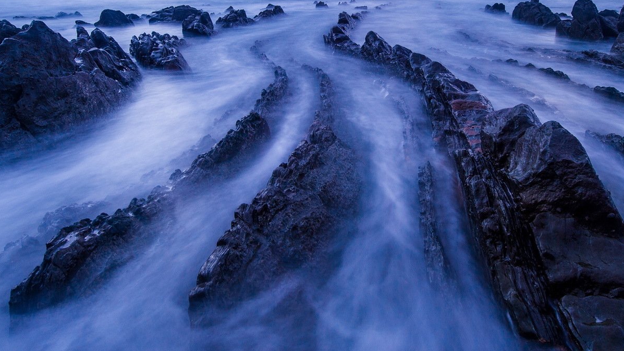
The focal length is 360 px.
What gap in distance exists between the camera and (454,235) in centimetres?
483

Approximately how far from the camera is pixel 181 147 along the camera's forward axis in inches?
309

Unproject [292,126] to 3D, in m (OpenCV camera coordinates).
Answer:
(-0.40, -1.07, 8.29)

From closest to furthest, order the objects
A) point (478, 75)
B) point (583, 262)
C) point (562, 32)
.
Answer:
point (583, 262)
point (478, 75)
point (562, 32)

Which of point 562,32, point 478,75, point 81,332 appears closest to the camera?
point 81,332

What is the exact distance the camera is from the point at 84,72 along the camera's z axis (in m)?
9.52

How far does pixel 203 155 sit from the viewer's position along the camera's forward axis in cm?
655

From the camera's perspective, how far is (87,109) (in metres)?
9.20

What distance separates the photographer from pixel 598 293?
10.2 ft

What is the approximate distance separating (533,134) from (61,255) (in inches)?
223

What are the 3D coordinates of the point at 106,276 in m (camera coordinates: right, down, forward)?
(-2.39, 1.20, 4.40)

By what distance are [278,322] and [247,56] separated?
14.8m

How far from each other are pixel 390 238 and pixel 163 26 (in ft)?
85.1

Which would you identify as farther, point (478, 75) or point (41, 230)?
point (478, 75)

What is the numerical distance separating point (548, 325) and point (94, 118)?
10.0 m

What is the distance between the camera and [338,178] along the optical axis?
5604 millimetres

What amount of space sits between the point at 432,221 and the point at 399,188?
1112 mm

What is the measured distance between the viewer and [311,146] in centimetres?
596

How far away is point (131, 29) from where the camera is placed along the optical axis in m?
24.7

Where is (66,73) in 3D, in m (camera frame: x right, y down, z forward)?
(-5.67, -2.33, 9.07)

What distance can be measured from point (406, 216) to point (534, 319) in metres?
2.27

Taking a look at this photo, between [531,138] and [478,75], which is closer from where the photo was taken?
[531,138]

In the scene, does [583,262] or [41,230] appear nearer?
[583,262]
